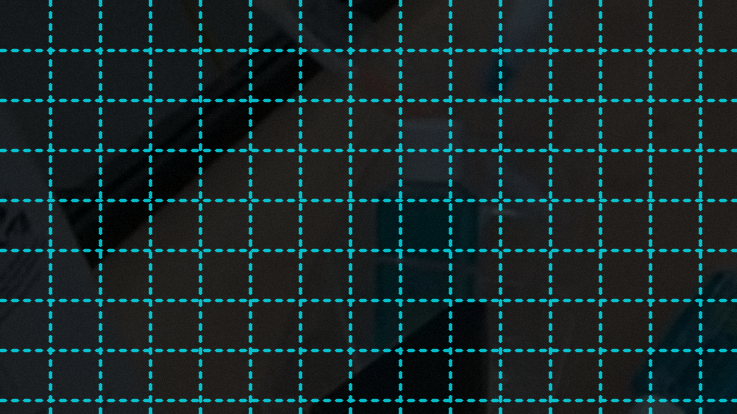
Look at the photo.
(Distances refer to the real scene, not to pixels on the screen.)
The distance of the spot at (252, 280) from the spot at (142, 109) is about 73 inches.
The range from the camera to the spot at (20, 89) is 92 inches.
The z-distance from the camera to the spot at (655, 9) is 21 inches.
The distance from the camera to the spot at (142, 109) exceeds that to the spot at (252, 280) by 70 inches.
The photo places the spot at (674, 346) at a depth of 12 inches.
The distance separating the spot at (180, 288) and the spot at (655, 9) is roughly 13 inches.
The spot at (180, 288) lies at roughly 16 inches from the camera.
